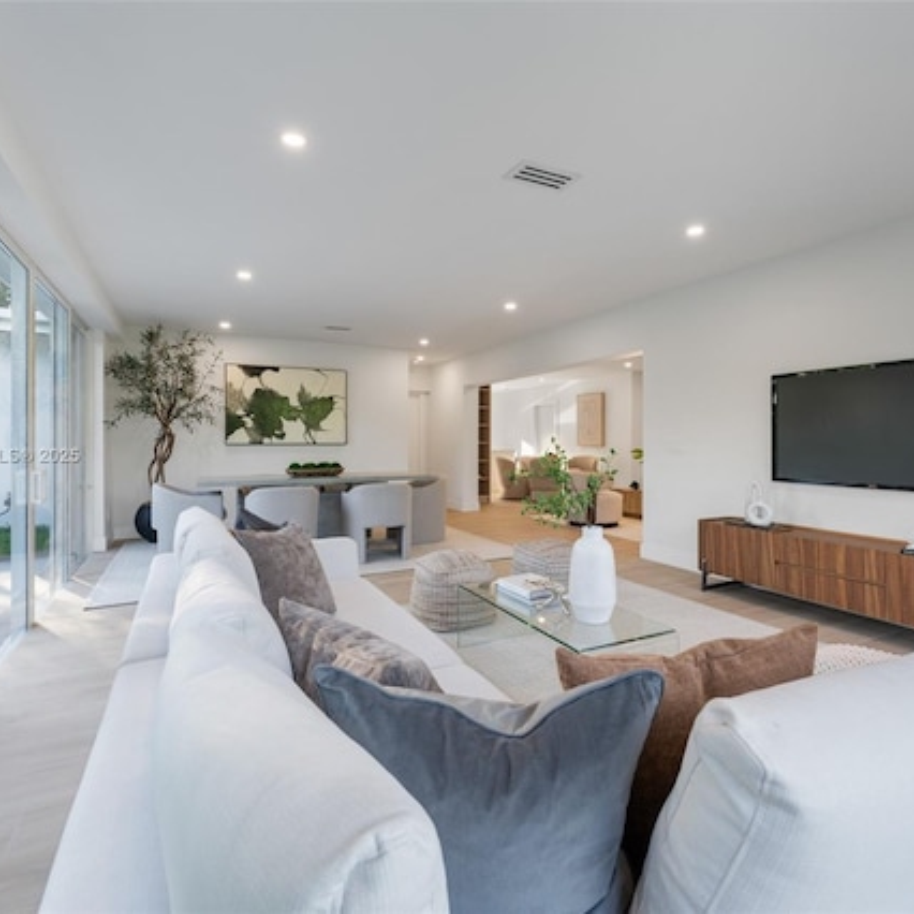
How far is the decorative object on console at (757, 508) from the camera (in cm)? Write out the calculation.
Opposite edges: (758, 483), (758, 527)
Real size ≈ 33.1 cm
Size in the image = 527 - 483 = 44 px
Focal length ≈ 600 px
Distance = focal length × real size / size in the image = 600 × 33.1 / 44 = 451.4 cm
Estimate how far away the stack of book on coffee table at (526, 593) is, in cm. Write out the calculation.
Opposite edges: (495, 580), (558, 598)
Real size ≈ 31.6 cm
Size in the image = √((558 - 495)² + (598 - 580)²) = 66 px
Distance = focal length × real size / size in the image = 600 × 31.6 / 66 = 287.3 cm
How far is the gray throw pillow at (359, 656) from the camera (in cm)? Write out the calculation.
Opposite edges: (277, 620), (441, 693)
Real size ≈ 35.4 cm
Size in the image = √((441 - 277)² + (693 - 620)²) = 180 px
Distance = focal length × real size / size in the image = 600 × 35.4 / 180 = 118.0 cm
